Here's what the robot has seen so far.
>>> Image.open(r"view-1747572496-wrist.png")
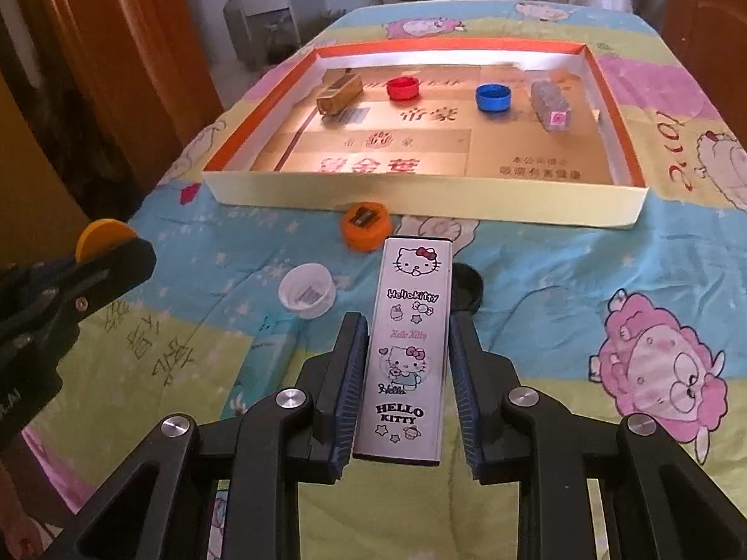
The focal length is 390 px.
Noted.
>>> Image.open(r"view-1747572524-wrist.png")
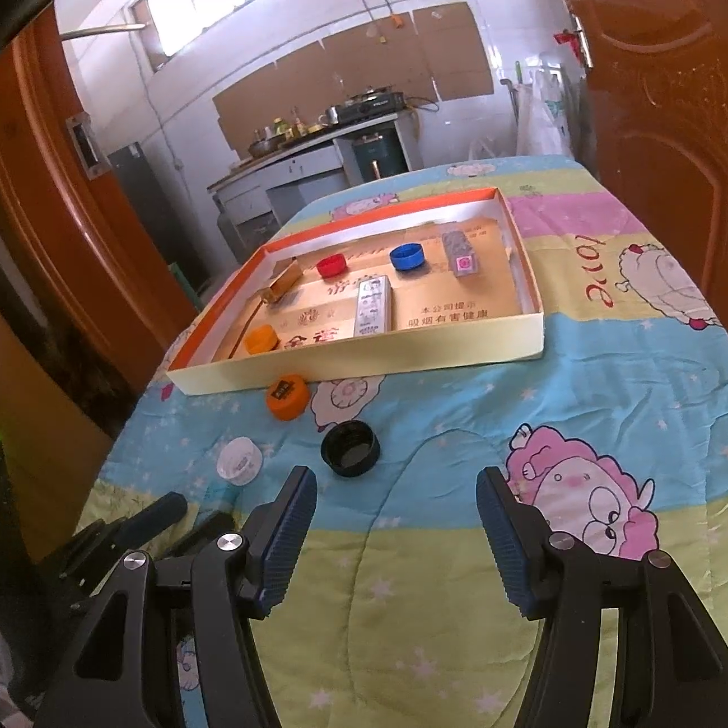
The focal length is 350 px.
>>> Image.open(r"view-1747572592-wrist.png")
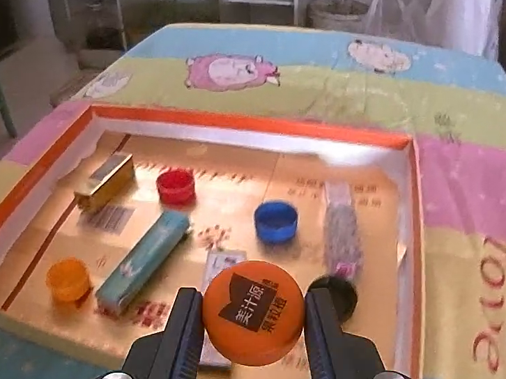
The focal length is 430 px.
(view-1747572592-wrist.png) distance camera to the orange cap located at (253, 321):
114 mm.
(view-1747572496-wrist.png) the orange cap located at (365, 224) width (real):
30 mm.
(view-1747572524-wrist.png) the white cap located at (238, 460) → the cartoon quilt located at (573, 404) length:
195 mm.
